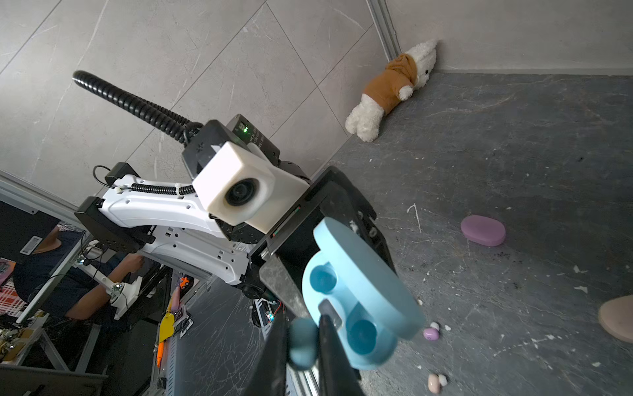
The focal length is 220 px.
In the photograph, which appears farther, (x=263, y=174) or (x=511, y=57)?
(x=511, y=57)

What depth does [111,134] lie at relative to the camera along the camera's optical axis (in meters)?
0.571

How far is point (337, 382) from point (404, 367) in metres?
0.389

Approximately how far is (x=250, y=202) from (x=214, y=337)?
2.253ft

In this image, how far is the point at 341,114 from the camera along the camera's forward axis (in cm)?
80.6

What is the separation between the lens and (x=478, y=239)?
14.46 inches

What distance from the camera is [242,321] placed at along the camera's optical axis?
61.4 cm

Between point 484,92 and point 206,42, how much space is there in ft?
2.292

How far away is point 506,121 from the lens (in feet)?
1.515

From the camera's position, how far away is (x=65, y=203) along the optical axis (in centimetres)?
58.4

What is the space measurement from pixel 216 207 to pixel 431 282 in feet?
1.350

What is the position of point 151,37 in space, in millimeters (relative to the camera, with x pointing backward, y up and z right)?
(-525, 356, -363)

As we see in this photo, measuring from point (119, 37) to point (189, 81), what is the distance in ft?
0.500

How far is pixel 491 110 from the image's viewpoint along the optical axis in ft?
1.626

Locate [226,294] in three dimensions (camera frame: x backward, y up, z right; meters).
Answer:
(-0.721, -0.290, -0.257)

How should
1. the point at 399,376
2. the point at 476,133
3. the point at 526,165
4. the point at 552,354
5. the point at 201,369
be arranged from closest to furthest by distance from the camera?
the point at 552,354
the point at 399,376
the point at 526,165
the point at 476,133
the point at 201,369

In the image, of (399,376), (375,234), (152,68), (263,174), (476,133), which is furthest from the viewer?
(152,68)

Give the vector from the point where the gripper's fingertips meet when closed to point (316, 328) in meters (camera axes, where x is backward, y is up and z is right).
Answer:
(0.008, 0.003, 0.004)

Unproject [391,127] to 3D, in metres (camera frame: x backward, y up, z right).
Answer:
(-0.666, 0.200, 0.259)

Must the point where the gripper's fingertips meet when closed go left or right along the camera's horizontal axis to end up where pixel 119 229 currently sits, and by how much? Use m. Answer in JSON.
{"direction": "left", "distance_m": 0.289}

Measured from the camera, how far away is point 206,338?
0.666 meters

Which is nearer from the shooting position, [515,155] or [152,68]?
[515,155]

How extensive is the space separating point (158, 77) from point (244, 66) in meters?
0.220

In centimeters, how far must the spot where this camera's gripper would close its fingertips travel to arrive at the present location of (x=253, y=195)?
6.7

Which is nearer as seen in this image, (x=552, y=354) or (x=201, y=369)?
(x=552, y=354)

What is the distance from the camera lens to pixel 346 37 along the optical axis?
2.309 feet

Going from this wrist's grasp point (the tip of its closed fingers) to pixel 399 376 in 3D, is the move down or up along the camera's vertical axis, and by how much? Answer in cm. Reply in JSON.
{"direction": "down", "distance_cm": 21.3}
